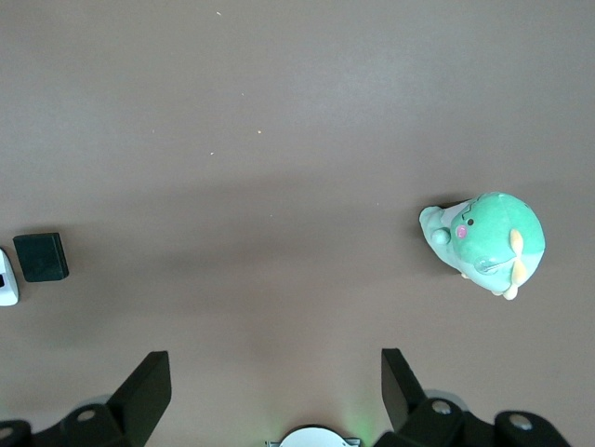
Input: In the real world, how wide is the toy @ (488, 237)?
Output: 5.2in
